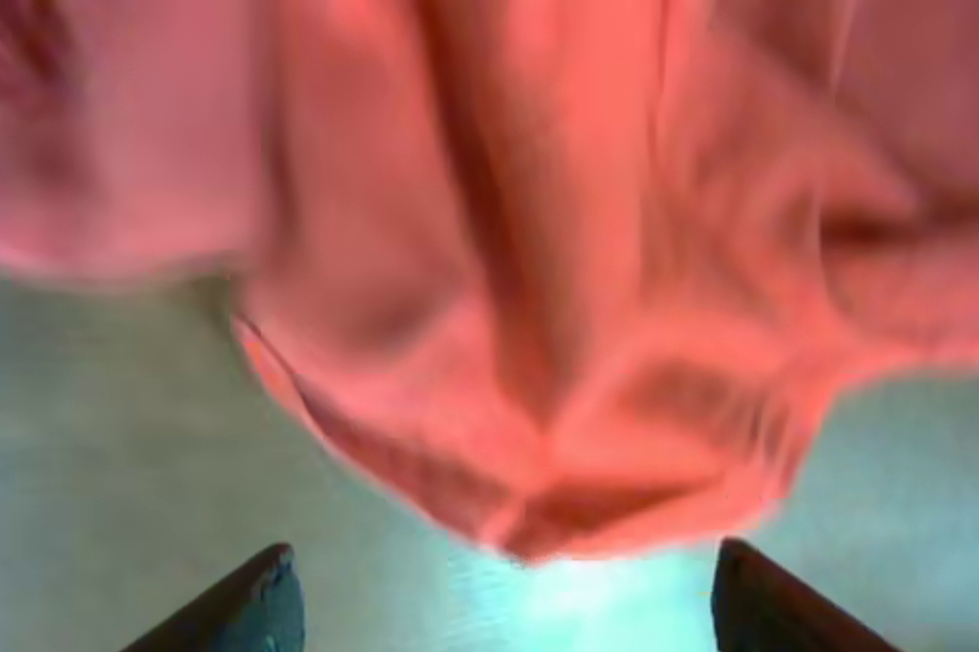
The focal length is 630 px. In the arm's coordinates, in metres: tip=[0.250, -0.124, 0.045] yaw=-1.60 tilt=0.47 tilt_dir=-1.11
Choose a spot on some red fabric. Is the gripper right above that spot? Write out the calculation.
Red fabric: at (598, 222)
Spot straight below the gripper: (404, 438)
Error right in the image ~ 0.048 m
Error up in the image ~ 0.049 m
Image right, in the arm's axes = (cos(yaw), sin(yaw)) = (cos(-1.60), sin(-1.60)) = (-0.029, -1.000)
Image up, in the arm's axes = (-sin(yaw), cos(yaw)) = (1.000, -0.029)
Move = error right * image right + error up * image up = 0.048 * (-0.029, -1.000) + 0.049 * (1.000, -0.029) = (0.048, -0.049) m
Target = tip + move = (0.250, -0.124) + (0.048, -0.049) = (0.298, -0.173) m
Length of the move = sqrt(0.048**2 + (-0.049)**2) = 0.069 m
Lined up (within 0.02 m)? 0.069 >= 0.02, so no
